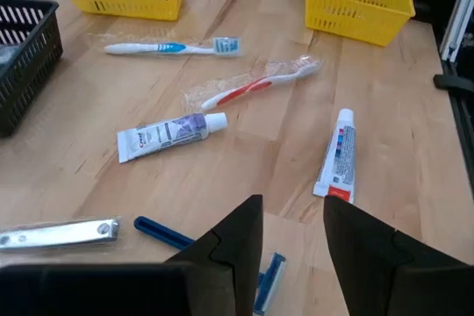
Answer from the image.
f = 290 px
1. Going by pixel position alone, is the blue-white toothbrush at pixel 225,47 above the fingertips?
Yes.
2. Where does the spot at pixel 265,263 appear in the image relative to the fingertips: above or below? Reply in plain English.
In the image, the spot at pixel 265,263 is below the fingertips.
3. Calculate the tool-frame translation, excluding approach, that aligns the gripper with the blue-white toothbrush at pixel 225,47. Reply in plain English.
Aligning the claw with the blue-white toothbrush at pixel 225,47 in the gripper's frame takes 6.5 centimetres left and 6.7 centimetres up.
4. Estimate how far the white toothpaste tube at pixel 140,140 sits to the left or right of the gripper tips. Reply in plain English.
Relative to the jaws, the side-to-side position of the white toothpaste tube at pixel 140,140 is 12.6 centimetres left.
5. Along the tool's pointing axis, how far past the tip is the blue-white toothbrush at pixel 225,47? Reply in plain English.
Moving straight along its axis, the tool tip reaches the level of the blue-white toothbrush at pixel 225,47 after 27.6 centimetres.
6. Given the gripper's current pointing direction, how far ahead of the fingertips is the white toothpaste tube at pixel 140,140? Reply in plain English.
Looking down the gripper's axis, the fingertips are behind the white toothpaste tube at pixel 140,140 by 14.7 centimetres.
